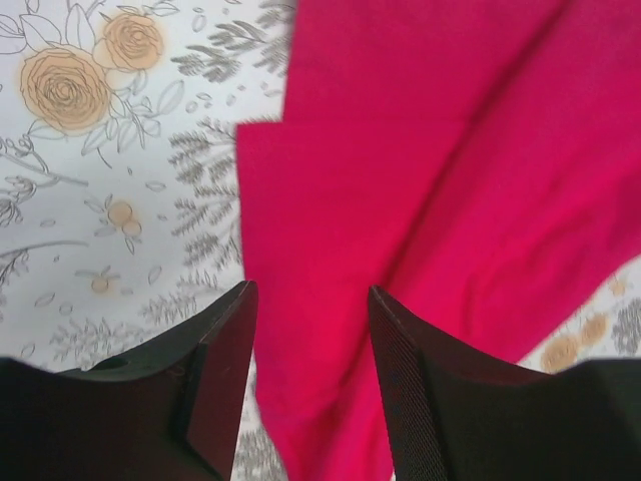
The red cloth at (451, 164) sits 15.8 centimeters from the gripper's fingertips.
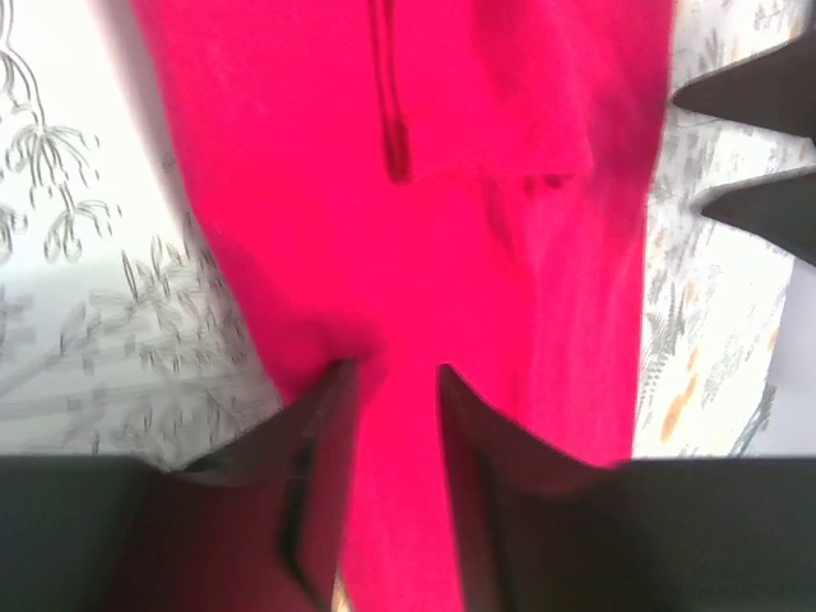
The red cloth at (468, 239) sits 5.3 centimeters from the gripper's fingertips.
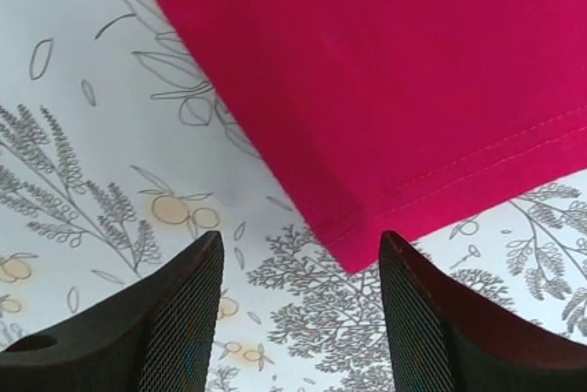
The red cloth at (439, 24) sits 6.7 centimeters from the gripper's fingertips.
